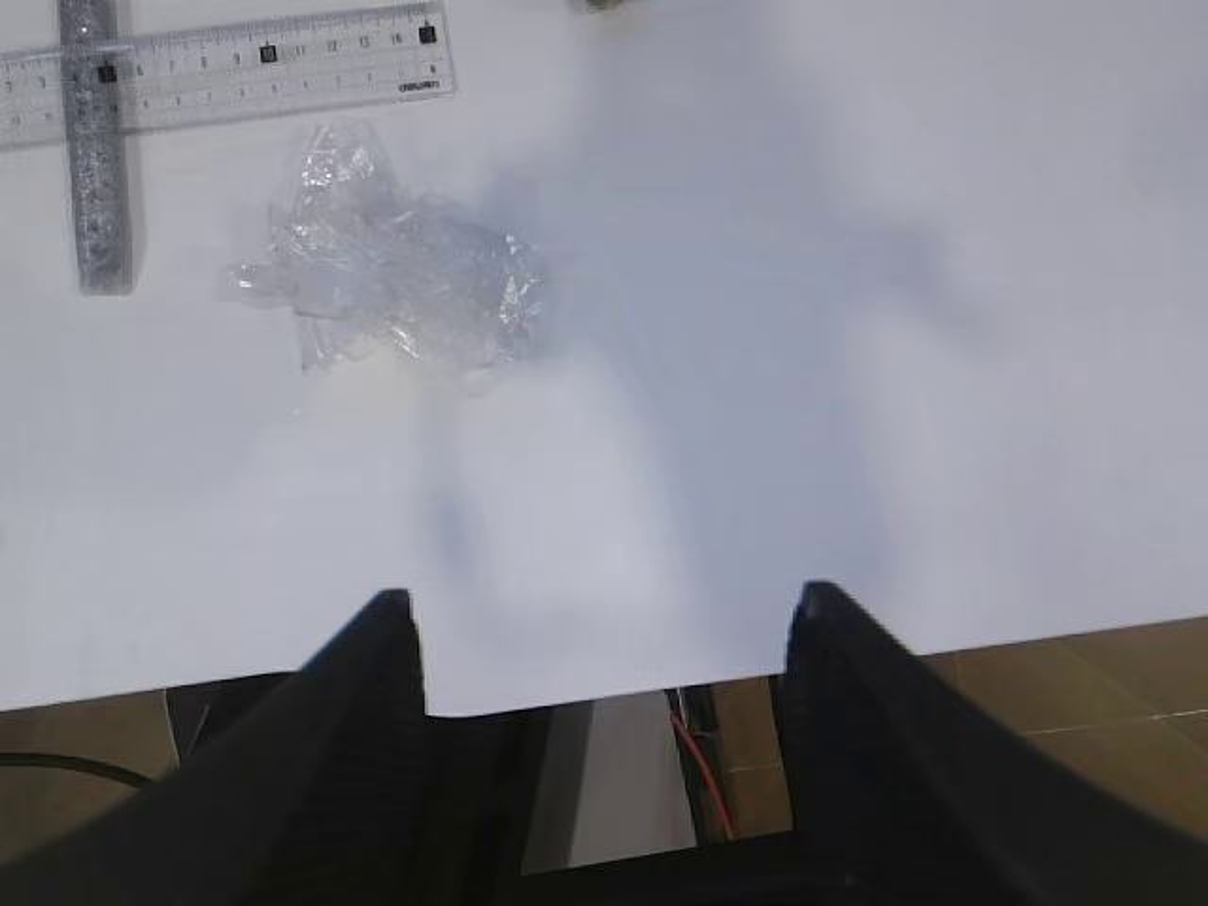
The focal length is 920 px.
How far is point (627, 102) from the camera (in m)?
0.296
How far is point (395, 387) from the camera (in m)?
0.310
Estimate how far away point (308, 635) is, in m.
0.319
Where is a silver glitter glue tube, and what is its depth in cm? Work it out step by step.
Position in the image: (106, 212)
Endpoints: (68, 148), (122, 145)
Size in pixels = sqrt((122 - 68)^2 + (148 - 145)^2) = 54 px
Actual size: about 1.7 cm
Depth = focal length * actual size / size in pixels = 920 * 1.7 / 54 = 29.0 cm
